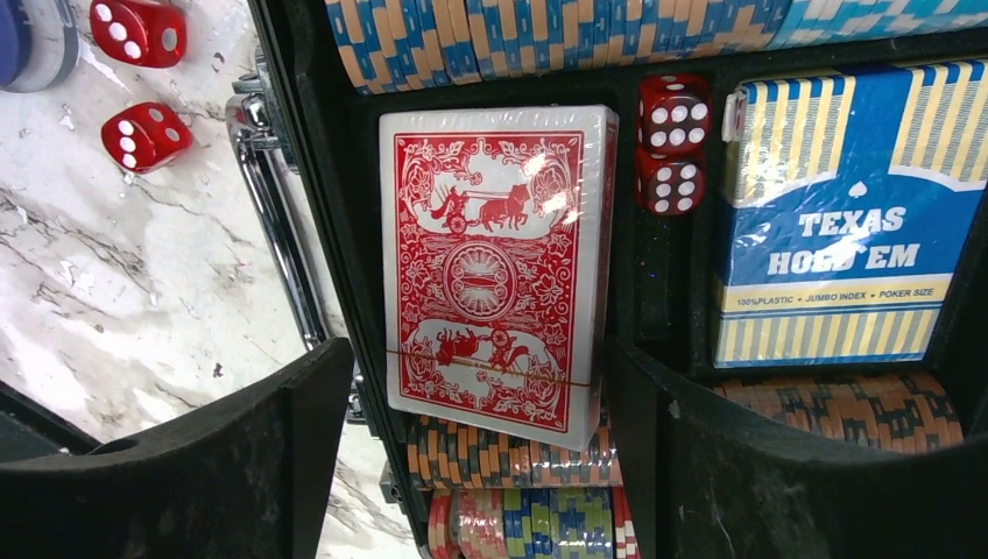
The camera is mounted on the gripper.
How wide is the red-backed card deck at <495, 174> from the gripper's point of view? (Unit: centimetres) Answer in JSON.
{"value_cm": 6.4}
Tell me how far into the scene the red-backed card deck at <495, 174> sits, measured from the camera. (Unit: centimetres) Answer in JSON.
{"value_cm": 13.3}
